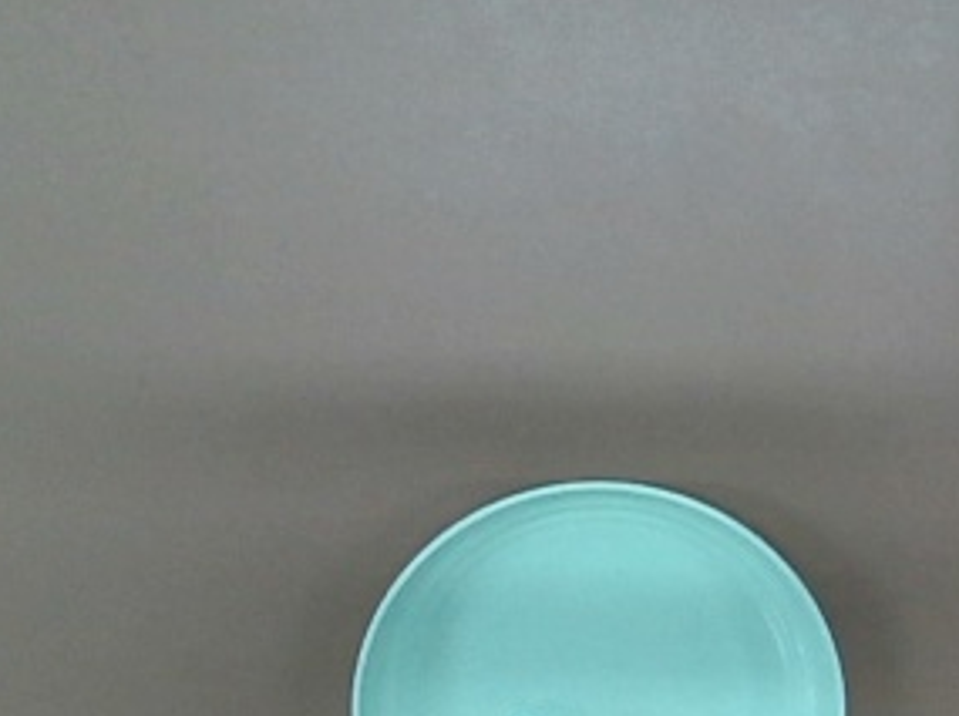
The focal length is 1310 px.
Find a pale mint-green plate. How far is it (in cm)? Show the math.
Position in the image: (600, 684)
Edges: (354, 712), (842, 712)
Size in the image = 842 - 354 = 488 px
Real size ~ 19.7 cm
Distance = focal length * real size / size in the image = 1310 * 19.7 / 488 = 52.9 cm
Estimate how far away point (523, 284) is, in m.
0.520
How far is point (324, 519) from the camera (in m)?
0.534
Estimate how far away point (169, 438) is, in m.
0.527
